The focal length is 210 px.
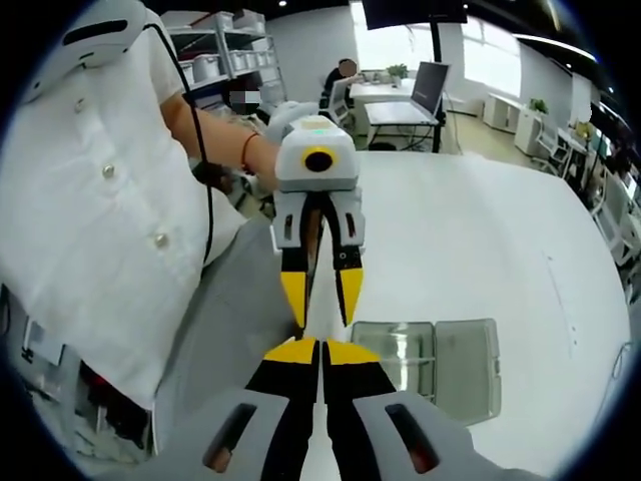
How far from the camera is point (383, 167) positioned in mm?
616

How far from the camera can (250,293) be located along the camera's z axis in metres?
0.29

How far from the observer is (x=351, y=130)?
110.72 inches

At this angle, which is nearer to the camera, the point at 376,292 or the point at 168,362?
the point at 168,362

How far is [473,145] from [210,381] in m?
3.42

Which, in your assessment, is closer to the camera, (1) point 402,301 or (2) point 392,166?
(1) point 402,301

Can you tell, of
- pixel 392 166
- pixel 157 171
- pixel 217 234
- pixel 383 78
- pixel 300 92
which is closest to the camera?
pixel 157 171

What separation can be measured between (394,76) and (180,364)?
3.35m

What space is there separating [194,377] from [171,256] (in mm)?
151

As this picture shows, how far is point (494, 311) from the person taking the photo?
10.74 inches

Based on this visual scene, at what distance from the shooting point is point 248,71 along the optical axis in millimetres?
1681

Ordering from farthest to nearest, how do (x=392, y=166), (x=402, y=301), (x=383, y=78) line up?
(x=383, y=78) > (x=392, y=166) > (x=402, y=301)

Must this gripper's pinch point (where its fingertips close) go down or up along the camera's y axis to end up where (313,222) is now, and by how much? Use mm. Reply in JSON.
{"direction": "up", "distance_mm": 86}

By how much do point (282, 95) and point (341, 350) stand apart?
374.3 centimetres

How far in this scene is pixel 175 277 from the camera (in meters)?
0.17

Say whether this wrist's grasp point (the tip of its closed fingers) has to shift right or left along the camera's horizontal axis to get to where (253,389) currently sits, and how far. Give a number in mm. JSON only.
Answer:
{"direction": "left", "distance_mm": 28}

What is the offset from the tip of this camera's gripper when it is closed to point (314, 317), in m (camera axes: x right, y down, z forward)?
(-0.015, 0.059, 0.215)

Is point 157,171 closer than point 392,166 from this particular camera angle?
Yes

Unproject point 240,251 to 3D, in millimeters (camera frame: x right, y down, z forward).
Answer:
(-115, 9, 287)

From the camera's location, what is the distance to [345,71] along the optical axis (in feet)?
7.54

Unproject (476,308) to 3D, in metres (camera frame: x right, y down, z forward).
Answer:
(0.272, 0.111, 0.288)

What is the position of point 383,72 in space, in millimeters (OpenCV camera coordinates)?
(878, -2456, 2183)

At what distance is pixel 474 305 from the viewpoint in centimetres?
29.3

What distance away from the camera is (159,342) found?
15.0cm

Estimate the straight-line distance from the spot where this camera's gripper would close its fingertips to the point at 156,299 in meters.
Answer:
0.16

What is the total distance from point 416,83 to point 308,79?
9.595 feet

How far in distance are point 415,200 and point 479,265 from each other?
0.23 meters
